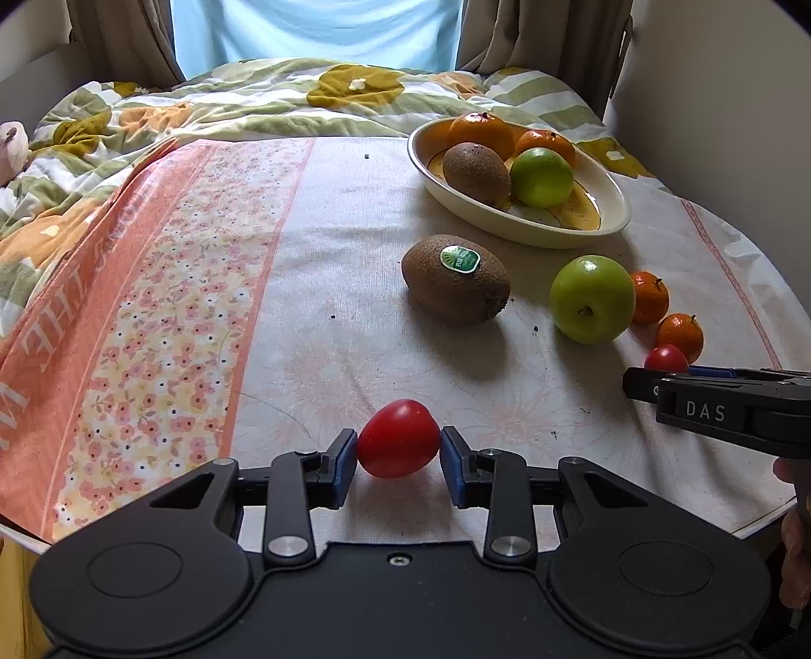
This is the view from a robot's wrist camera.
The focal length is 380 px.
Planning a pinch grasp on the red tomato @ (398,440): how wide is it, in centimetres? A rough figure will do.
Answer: Approx. 3 cm.
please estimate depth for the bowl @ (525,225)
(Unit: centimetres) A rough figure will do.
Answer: Approx. 23 cm.
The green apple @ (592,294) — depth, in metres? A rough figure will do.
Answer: Approx. 0.19 m.
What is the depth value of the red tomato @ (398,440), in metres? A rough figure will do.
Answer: Approx. 0.14 m.
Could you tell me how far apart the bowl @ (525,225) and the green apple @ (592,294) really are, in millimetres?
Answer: Approx. 68 mm.
